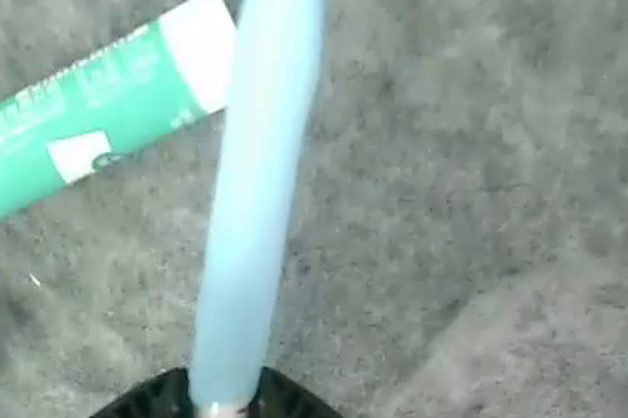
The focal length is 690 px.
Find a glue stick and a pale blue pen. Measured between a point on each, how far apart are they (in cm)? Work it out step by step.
Glue stick: at (51, 128), depth ~ 13.3 cm
Pale blue pen: at (257, 174), depth ~ 10.5 cm
Offset in the image plane ~ 4.2 cm
Depth offset = 13.3 - 10.5 = 2.8 cm
Straight-line distance = sqrt(offset in the image plane**2 + depth offset**2) = sqrt(4.2**2 + 2.8**2) = 5.0 cm
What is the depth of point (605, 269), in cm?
15.8
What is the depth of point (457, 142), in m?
0.15
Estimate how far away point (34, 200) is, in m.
0.14
